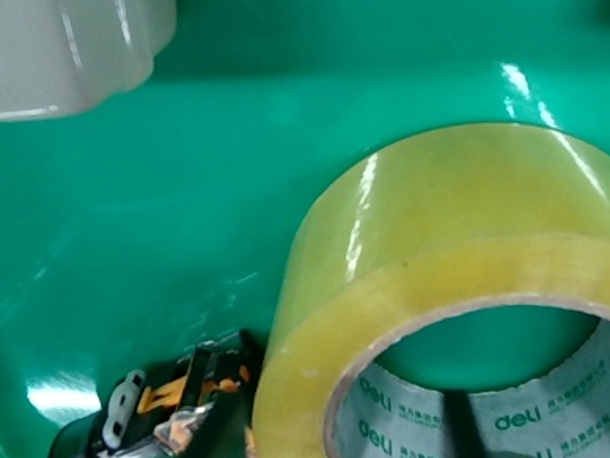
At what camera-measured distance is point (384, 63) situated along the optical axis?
5.38 inches

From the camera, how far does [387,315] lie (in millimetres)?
116

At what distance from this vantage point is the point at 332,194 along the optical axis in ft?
0.497

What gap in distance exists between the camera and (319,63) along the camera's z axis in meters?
0.138

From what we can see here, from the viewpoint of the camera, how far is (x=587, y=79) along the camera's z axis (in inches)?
5.22

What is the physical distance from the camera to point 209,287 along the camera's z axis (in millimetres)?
179

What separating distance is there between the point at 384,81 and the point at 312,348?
6.2 centimetres

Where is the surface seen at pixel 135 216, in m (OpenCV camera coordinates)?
(-0.044, -0.004, 0.167)

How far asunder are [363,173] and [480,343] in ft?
0.233

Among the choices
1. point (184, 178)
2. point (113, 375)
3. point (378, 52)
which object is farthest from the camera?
point (113, 375)

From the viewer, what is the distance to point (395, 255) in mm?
111

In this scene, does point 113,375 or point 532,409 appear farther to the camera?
point 113,375

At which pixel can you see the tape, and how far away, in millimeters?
(505, 214), 110 millimeters

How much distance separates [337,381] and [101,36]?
3.05 inches

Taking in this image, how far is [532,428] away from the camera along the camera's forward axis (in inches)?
6.91

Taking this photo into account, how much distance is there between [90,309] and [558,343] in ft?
0.456

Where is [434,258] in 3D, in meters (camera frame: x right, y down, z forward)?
(0.024, 0.005, 0.109)

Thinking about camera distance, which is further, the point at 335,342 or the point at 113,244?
the point at 113,244
